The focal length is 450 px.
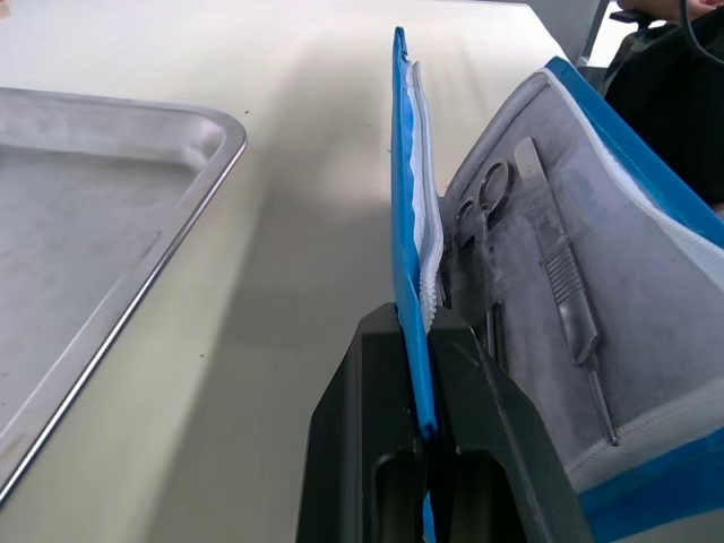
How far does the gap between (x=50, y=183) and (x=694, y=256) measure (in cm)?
28.5

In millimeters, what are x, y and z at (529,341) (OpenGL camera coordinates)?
(43, -18, -113)

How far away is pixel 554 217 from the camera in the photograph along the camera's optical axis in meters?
0.128

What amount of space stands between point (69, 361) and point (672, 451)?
0.153 metres

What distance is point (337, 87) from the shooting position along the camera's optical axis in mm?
338

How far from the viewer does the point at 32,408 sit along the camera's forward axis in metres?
0.118

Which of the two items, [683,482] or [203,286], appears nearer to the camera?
[683,482]

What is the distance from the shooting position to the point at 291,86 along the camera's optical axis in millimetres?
338

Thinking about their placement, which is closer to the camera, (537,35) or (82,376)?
(82,376)

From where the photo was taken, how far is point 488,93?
0.339 meters

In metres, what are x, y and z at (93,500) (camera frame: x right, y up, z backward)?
(-0.073, -0.062, -0.118)

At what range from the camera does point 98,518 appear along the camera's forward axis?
4.53 inches

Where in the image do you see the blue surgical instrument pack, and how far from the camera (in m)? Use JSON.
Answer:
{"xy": [544, 283], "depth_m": 0.118}

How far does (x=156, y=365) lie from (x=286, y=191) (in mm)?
112

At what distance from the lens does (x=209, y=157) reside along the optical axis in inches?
9.63

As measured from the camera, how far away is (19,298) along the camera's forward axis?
0.176 meters

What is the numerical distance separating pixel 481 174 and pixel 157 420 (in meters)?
0.144

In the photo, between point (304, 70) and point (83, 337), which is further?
point (304, 70)
